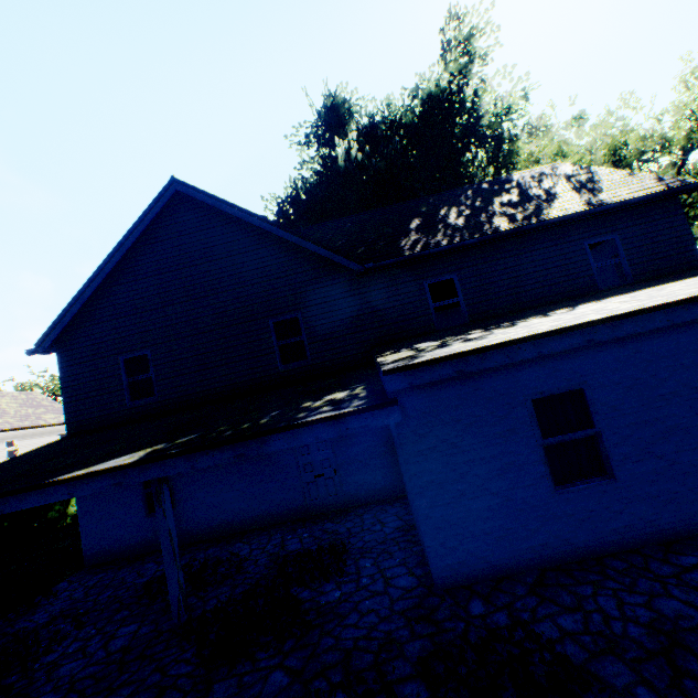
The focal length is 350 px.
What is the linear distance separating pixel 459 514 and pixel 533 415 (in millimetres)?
1941

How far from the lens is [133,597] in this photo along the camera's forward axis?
25.5 ft

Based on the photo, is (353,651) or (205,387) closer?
(353,651)

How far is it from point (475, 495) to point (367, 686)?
278cm

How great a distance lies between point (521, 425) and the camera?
5.56 m

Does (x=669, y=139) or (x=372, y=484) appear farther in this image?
(x=669, y=139)

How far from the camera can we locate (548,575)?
512cm

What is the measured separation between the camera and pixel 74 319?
11634 millimetres

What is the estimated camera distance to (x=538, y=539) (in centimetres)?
536

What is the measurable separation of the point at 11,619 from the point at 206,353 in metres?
7.51

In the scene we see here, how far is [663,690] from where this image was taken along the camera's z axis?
314 cm

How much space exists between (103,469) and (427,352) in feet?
19.1

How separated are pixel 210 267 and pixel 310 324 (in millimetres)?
3856

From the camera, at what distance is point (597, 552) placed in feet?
17.3

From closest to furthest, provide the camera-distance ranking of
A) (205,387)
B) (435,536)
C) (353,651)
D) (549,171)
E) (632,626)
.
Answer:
(632,626) < (353,651) < (435,536) < (205,387) < (549,171)

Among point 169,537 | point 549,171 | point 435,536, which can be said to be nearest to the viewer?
point 435,536

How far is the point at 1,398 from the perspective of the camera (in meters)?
33.7

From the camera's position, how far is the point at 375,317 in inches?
432

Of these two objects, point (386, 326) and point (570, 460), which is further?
point (386, 326)

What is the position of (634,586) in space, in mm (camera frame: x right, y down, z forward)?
(3663, 3040, 4499)

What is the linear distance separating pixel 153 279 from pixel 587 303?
12416 millimetres

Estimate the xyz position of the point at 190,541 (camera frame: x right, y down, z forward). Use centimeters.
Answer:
(-477, 580, 1062)

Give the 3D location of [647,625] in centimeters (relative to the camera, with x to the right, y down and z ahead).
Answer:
(329, 305, 386)
